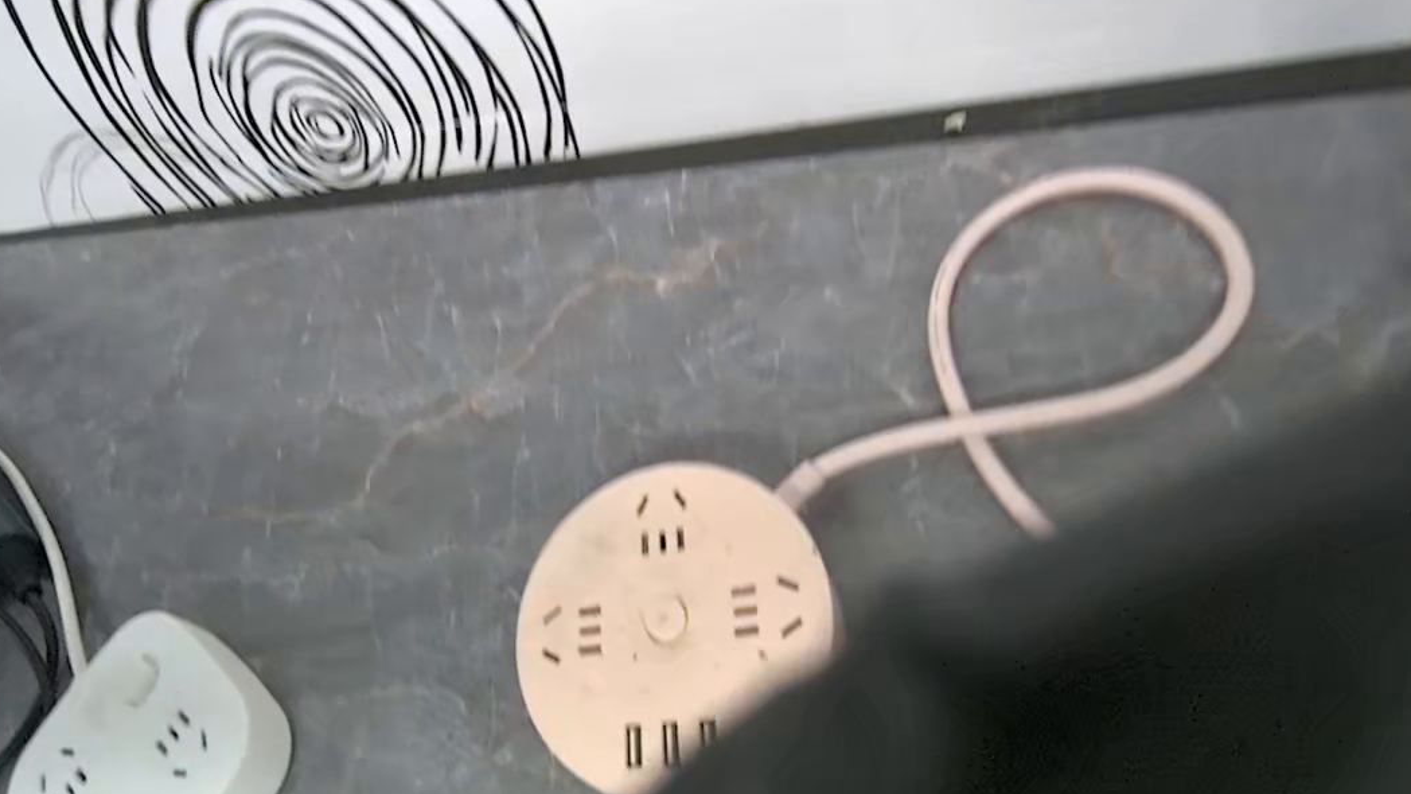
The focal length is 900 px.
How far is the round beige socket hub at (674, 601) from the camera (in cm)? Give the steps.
Actual size ≈ 10.7 cm
Opposite edges: (528, 709), (793, 514)
Apparent size = √((793 − 528)² + (709 − 514)²) = 329 px
Depth = focal length × actual size / apparent size = 900 × 10.7 / 329 = 29.3 cm
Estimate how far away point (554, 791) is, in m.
0.317
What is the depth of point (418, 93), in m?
0.478
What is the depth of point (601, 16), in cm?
41.6
